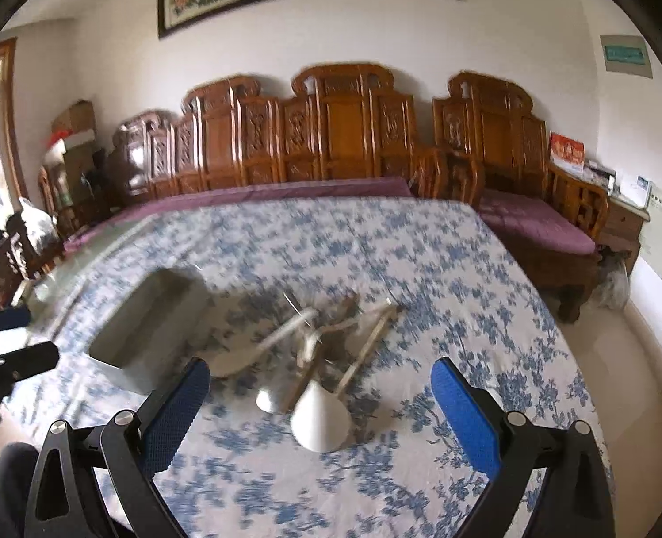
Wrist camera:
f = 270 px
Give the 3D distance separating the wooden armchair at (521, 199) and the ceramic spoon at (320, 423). 1352 mm
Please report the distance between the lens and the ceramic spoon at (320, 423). 217 mm
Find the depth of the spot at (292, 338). 335 mm
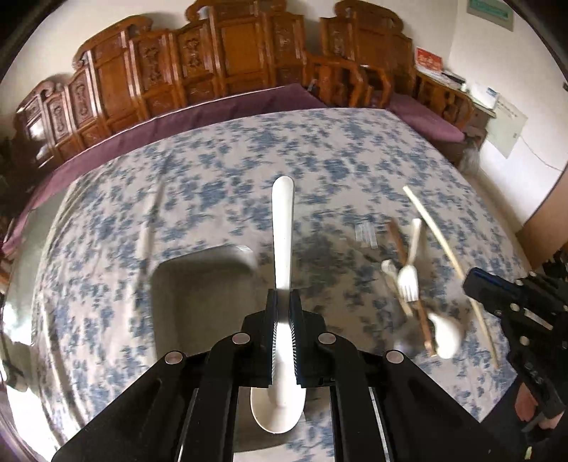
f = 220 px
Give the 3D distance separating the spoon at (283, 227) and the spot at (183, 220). 254 mm
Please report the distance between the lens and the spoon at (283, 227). 127 mm
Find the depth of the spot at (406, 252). 288 mm
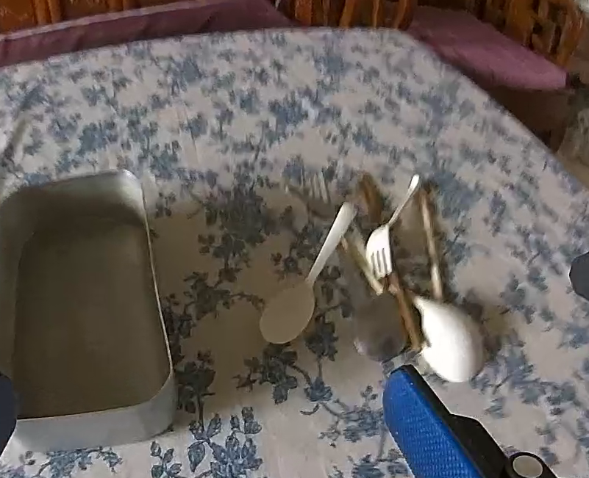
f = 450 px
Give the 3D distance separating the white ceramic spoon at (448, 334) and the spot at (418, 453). 231 mm
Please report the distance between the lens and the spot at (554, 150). 1338 mm
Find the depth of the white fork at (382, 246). 373 mm
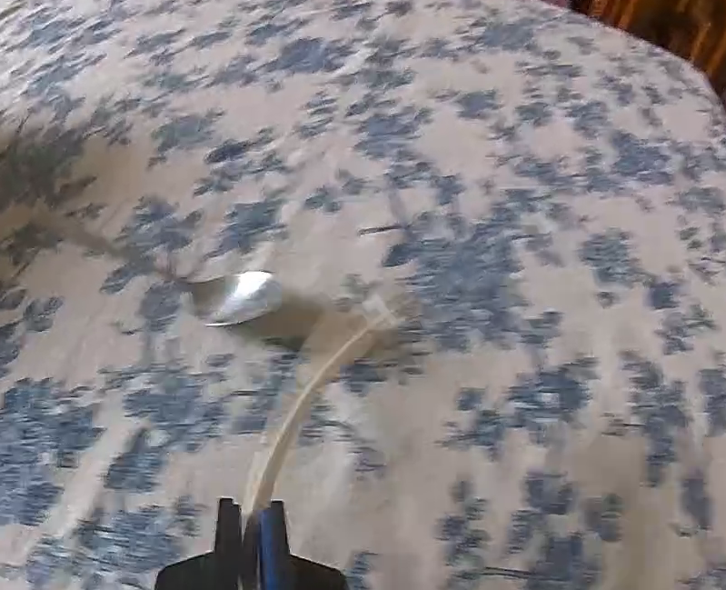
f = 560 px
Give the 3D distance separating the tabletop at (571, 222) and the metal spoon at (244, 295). 172 mm
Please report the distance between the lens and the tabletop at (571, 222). 278 mm
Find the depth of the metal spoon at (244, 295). 218 mm
